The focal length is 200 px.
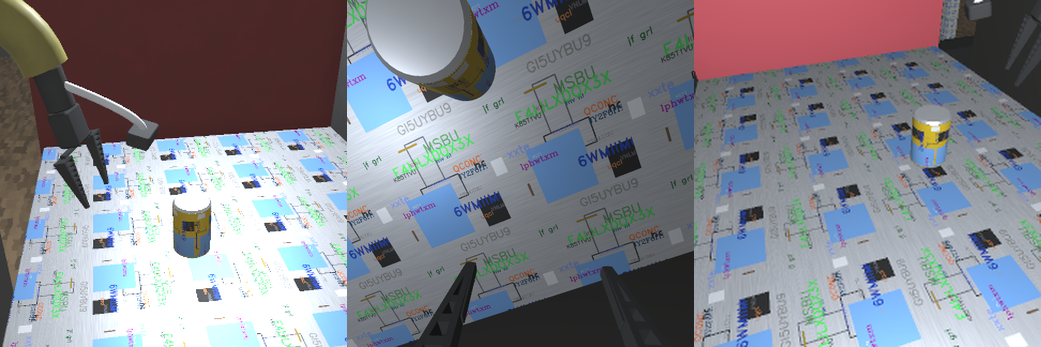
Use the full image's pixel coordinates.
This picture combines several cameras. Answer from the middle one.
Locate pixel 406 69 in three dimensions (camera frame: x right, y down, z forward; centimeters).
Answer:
(-7.9, -7.2, 14.0)

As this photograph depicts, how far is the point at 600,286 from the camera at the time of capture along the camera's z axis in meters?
0.498

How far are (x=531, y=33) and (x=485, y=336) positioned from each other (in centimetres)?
62.5

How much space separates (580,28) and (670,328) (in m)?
0.495

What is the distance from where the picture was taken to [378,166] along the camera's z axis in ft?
0.892

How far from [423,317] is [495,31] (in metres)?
0.422

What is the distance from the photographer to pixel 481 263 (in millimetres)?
298

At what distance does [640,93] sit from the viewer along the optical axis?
24.0 centimetres

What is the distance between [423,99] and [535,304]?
53.4 centimetres

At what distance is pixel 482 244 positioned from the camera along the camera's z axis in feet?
0.956

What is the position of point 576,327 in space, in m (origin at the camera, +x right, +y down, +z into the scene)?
(0.117, 0.323, 0.431)

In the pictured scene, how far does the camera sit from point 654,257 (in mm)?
286

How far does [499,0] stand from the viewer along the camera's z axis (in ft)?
0.735

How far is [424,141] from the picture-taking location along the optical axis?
0.262 meters

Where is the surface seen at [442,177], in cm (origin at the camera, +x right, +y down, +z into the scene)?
(-10.5, 0.5, 27.2)

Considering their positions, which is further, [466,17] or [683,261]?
[683,261]

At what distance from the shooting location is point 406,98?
0.251 meters

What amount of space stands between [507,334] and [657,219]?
0.434 meters

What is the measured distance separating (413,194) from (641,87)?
31.9 centimetres
